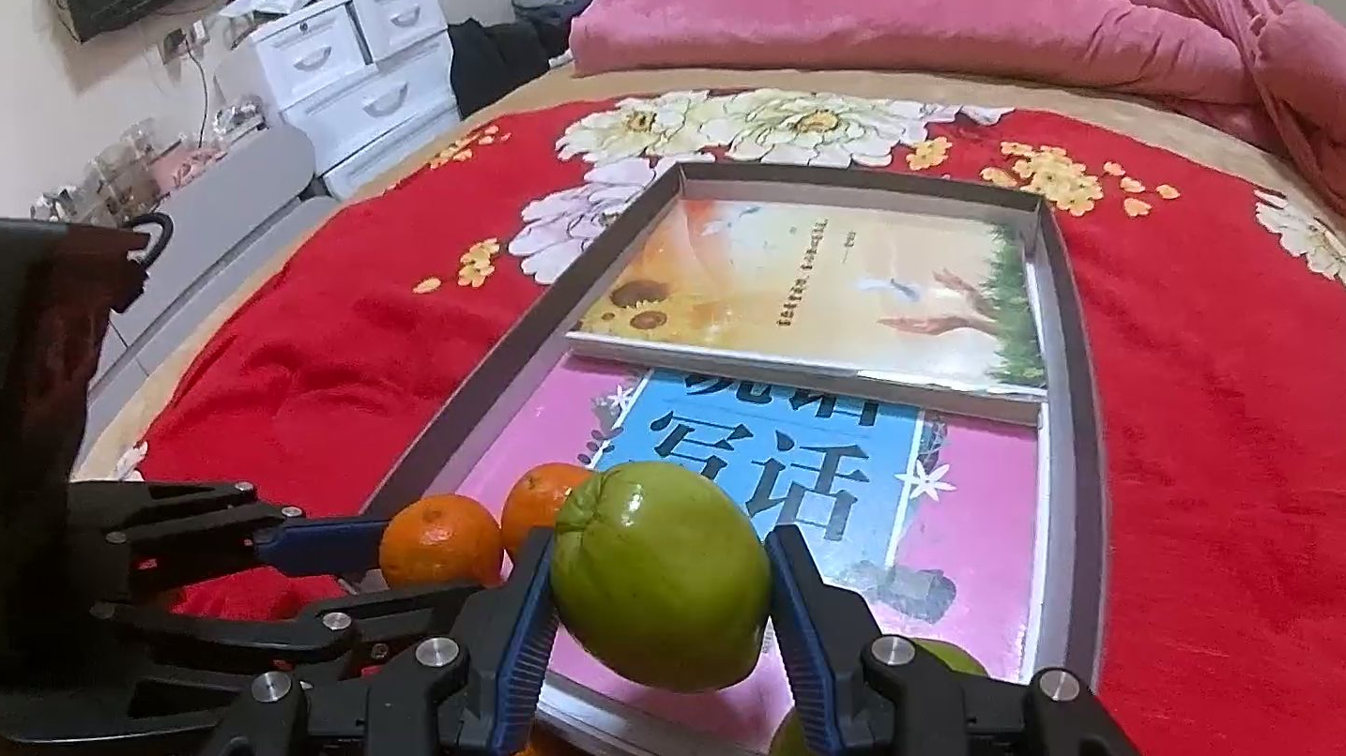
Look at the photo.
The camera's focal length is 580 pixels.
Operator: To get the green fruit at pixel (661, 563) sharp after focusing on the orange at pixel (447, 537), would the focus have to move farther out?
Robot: No
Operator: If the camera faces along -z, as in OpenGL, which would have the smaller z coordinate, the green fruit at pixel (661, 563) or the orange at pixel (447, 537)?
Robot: The orange
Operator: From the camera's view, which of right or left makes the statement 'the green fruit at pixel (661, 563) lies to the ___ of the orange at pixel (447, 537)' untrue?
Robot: Left
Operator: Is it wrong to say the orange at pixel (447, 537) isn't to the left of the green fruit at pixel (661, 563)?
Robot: Yes
